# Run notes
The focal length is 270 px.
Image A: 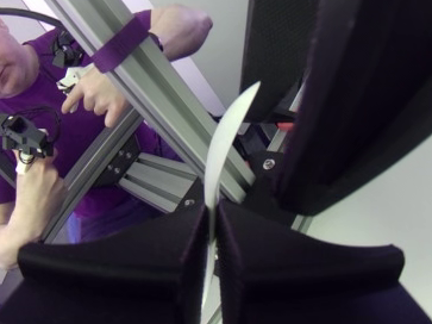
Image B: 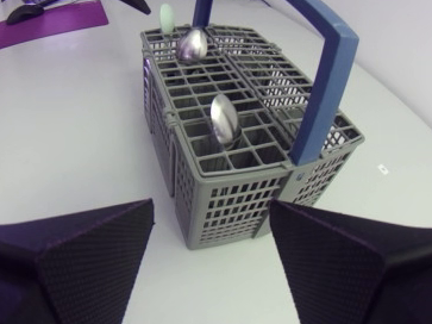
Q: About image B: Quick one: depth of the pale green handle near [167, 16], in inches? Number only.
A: 10.7
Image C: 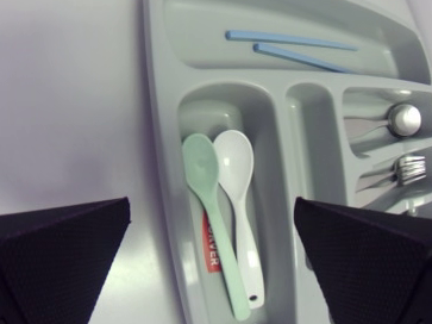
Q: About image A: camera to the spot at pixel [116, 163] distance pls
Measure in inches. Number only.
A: 21.4
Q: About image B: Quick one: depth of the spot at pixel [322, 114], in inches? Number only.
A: 5.7
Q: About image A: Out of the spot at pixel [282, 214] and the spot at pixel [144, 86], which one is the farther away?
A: spot at pixel [282, 214]
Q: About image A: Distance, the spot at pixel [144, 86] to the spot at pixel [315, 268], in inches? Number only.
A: 5.7
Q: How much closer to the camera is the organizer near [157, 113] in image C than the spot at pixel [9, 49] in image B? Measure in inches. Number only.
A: 12.6
